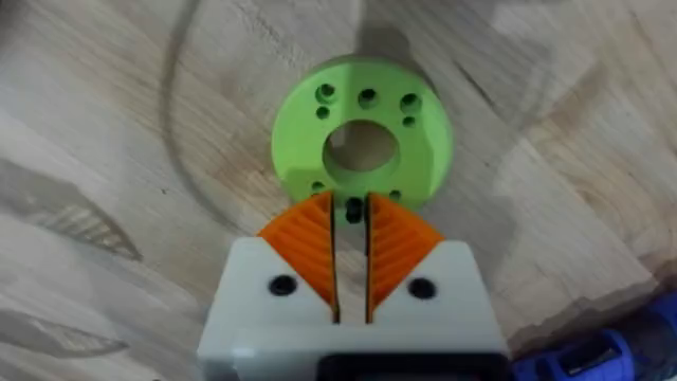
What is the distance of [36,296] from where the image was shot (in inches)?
11.11

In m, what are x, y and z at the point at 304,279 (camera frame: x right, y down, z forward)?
(-0.015, 0.036, 0.147)

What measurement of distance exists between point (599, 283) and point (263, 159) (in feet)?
0.73

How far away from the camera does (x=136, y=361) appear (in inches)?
12.37

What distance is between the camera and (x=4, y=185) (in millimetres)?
234

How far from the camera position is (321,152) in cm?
18.7

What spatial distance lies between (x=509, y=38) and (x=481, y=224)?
104 mm

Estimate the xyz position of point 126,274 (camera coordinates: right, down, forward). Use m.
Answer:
(-0.149, 0.062, 0.265)

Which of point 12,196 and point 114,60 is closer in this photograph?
point 114,60

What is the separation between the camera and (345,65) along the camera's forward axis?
168 mm

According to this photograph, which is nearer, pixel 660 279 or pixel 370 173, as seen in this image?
pixel 370 173

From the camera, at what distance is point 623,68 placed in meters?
0.18

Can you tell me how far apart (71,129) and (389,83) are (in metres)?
0.18

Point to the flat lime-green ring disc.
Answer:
[365,133]

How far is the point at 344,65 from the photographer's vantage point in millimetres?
168

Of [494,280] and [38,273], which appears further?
[38,273]

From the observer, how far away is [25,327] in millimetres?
301

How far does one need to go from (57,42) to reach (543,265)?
0.964 feet
